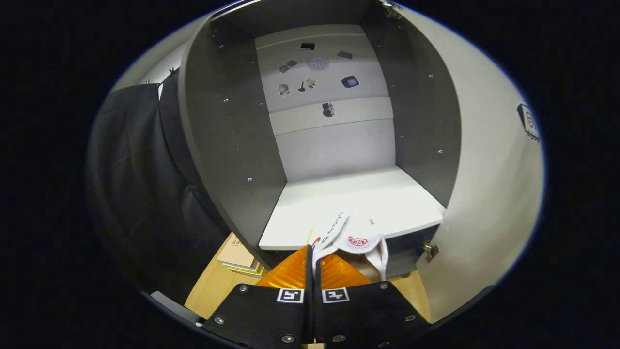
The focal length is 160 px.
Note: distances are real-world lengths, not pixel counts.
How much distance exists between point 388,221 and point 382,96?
15.13 inches

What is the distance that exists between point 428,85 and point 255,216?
414 millimetres

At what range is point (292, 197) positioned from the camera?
39.4 cm

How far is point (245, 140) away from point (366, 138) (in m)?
0.325

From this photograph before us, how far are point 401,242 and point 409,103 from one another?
41.6cm

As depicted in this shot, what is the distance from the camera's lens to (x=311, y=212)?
31.5 centimetres

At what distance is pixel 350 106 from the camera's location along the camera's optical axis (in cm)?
38.8

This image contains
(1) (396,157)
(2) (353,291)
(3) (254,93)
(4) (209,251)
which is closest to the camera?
(2) (353,291)

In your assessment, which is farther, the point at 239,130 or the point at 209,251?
the point at 209,251

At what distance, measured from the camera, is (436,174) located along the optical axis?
240 mm

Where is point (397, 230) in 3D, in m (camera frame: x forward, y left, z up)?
(0.212, -0.129, -0.087)

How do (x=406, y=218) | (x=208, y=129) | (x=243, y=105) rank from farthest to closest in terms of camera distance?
(x=243, y=105) > (x=406, y=218) > (x=208, y=129)

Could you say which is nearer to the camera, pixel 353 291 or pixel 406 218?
pixel 353 291

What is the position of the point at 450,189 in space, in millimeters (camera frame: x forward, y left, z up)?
(196, -232, -17)

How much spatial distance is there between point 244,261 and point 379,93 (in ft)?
2.348

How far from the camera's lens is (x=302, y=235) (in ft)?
0.820

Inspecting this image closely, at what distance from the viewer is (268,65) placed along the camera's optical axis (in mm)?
334

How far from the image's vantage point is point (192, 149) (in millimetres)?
145

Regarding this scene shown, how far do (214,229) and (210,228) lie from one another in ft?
0.109

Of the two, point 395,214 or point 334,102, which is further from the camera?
point 334,102

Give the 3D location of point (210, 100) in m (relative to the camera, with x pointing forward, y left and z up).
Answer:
(0.165, 0.152, 0.135)

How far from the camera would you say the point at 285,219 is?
30.3 cm

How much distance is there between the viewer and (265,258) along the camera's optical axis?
249 millimetres
